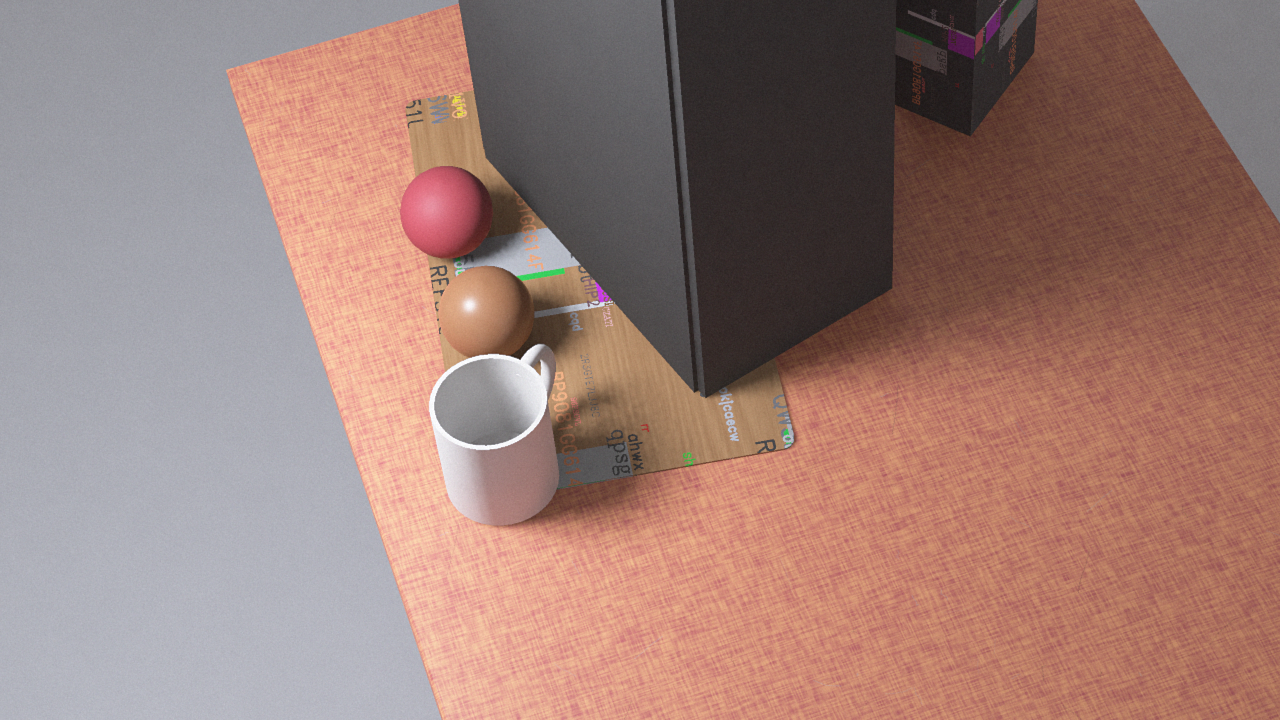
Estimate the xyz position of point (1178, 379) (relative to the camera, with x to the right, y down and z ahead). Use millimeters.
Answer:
(369, 13, 1813)

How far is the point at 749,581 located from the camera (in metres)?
1.74

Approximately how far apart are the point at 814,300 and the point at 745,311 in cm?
6.5

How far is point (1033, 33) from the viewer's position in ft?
6.52

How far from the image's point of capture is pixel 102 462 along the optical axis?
267.6 centimetres

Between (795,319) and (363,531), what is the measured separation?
0.88 m

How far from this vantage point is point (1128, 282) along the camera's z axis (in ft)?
6.13

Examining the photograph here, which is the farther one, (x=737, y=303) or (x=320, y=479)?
(x=320, y=479)

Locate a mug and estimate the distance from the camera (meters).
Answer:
(495, 416), 1.802 meters

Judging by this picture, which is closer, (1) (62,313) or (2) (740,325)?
(2) (740,325)

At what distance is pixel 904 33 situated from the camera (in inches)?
75.52

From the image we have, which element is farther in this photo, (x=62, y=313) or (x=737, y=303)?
(x=62, y=313)

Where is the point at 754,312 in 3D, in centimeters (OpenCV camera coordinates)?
(7.7, -3.2, 179.2)

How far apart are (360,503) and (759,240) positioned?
97.9 cm

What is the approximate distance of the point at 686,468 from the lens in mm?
1796

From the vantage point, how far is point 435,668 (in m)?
1.71

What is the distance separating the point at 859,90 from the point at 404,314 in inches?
15.54

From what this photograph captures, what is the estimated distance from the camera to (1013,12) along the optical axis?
1.93 meters
